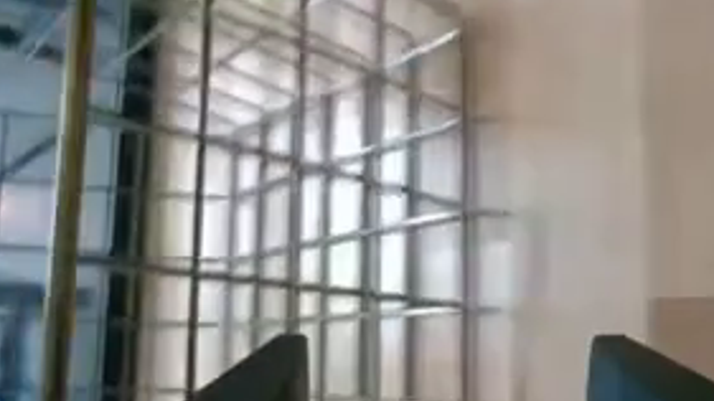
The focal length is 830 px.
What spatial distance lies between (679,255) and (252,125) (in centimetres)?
23.2

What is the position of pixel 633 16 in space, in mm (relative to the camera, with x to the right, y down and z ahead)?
(69, -46, 205)

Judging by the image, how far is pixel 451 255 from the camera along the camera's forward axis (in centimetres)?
25.0

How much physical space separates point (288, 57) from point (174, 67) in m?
0.13

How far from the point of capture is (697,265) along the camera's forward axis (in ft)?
0.59

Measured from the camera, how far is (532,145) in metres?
0.23

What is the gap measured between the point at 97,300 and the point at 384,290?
0.766 ft

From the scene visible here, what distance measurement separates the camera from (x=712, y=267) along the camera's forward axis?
17.6cm

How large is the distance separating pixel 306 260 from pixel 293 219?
2.1cm

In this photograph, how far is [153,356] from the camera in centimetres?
42.5

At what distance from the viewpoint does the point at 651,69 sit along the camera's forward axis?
19.8 cm

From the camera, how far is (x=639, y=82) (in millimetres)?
200

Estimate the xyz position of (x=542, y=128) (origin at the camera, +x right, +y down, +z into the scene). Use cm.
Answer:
(5.1, -2.0, 22.6)

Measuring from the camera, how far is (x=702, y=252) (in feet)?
0.59

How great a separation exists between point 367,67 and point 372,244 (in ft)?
0.22

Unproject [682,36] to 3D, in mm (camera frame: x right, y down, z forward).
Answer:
(77, -38, 192)

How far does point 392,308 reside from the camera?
10.65 inches
